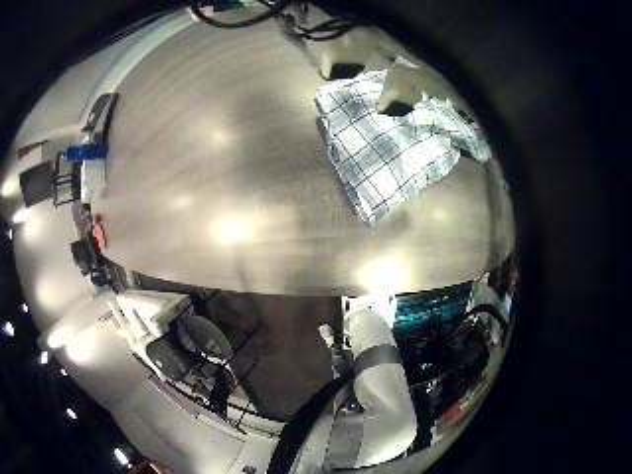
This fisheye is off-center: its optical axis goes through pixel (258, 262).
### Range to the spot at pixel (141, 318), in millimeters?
Roughly 1543 mm from the viewpoint.

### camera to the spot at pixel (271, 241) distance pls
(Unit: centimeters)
Its depth is about 24.1 cm.

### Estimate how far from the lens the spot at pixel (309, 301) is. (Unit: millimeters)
About 1106 mm from the camera.

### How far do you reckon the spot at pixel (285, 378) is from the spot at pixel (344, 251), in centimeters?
The distance is about 214.0 cm.

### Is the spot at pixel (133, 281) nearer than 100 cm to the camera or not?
No

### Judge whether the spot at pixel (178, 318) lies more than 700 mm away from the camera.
Yes

